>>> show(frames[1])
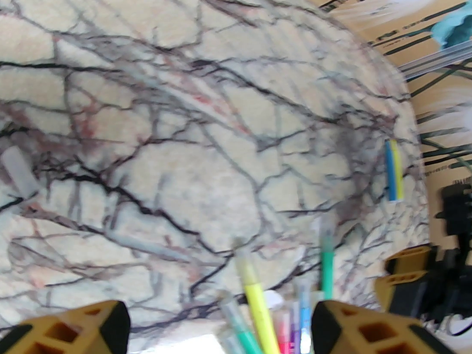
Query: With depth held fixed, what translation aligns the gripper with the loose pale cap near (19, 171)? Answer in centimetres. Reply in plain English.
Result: Move 13.4cm to the left and 0.9cm up to align with the loose pale cap near (19, 171).
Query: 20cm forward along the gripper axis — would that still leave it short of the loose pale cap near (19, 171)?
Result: No.
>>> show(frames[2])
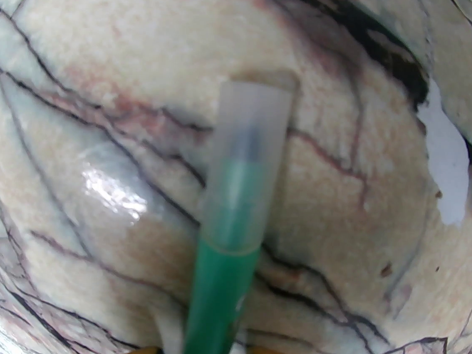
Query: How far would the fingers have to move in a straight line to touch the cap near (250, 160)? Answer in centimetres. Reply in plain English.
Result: Something like 6.5cm.
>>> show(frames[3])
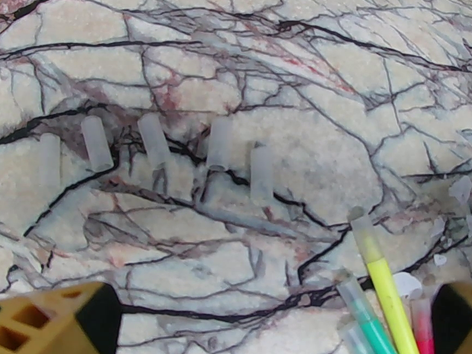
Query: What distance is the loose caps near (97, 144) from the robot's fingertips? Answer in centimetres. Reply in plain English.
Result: That's about 18.0cm.
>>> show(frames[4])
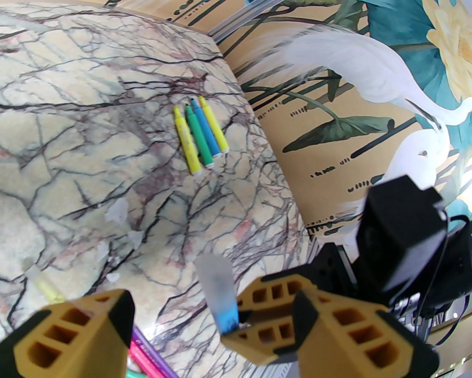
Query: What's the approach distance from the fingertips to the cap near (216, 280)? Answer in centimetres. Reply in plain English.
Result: About 0.7cm.
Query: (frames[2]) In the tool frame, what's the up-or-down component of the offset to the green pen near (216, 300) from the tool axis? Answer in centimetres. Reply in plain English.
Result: 3.1cm up.
